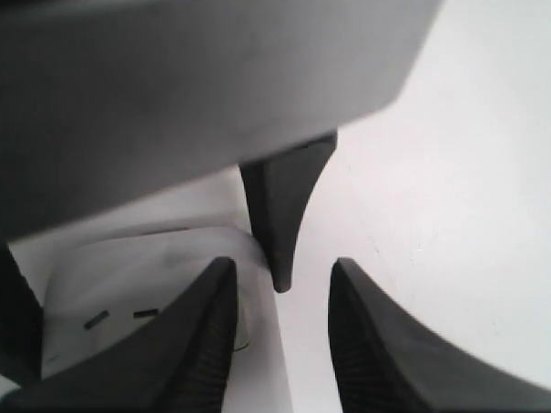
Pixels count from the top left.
- the point at column 537, row 366 depth: 176 mm
- the point at column 475, row 279 camera depth: 185 mm
- lens-to-point at column 392, row 273 distance: 182 mm
- the point at column 475, row 279 → the point at column 468, row 42 length: 124 mm
- estimated depth of the point at column 361, row 331: 86 mm
- larger camera distance the point at column 183, row 196 or the point at column 468, row 42: the point at column 468, row 42
- distance from camera to the point at column 420, row 394: 58 mm
